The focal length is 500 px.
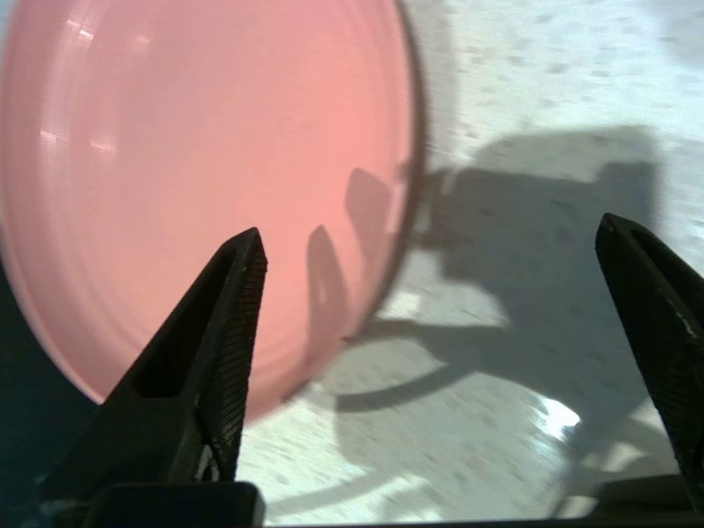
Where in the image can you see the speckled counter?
(511,352)

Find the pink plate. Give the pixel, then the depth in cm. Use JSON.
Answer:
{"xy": [197, 183], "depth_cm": 21.3}

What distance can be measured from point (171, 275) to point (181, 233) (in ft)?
0.064

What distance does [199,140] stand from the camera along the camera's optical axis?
8.32 inches

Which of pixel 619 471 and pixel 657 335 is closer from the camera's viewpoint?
pixel 657 335

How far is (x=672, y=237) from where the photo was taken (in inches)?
5.13

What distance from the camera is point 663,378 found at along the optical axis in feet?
0.281

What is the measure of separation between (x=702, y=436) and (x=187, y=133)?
0.673 ft

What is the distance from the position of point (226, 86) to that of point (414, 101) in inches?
3.15

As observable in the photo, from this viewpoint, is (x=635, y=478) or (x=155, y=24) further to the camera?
(x=155, y=24)

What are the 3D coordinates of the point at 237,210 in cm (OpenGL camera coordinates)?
(-4.6, 2.1, -20.3)

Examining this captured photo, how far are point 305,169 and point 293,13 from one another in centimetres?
5.6

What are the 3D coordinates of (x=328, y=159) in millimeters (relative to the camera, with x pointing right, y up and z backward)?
(-9, 38, -181)

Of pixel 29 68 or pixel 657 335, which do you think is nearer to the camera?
pixel 657 335

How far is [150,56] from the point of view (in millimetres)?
221

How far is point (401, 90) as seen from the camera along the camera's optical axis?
16.5 centimetres

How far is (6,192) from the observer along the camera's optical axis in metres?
0.249

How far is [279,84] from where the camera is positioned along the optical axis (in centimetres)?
18.9

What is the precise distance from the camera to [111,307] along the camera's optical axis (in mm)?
243
